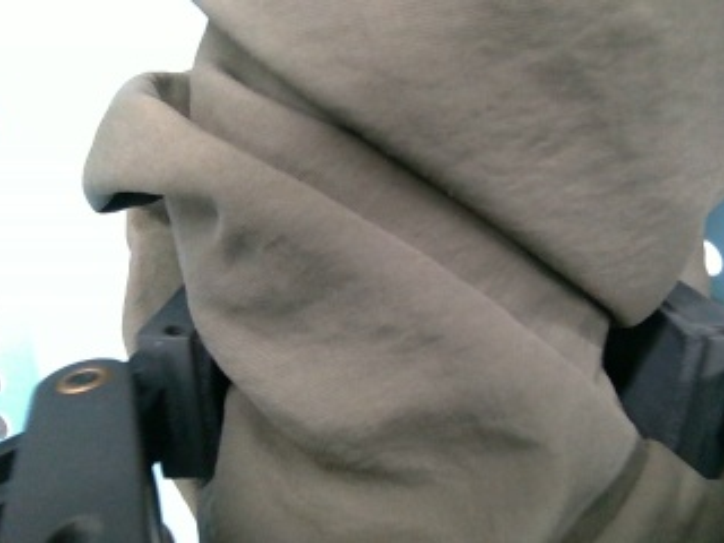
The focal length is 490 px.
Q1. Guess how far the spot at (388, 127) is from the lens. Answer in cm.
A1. 6.0 centimetres

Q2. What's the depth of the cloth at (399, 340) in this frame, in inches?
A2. 2.5 inches

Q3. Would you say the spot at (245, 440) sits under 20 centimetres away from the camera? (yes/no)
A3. yes

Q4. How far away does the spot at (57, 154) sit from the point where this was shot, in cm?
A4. 20.7 centimetres

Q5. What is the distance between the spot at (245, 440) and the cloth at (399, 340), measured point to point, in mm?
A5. 27 millimetres

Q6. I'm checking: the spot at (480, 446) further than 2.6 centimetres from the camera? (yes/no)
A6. yes

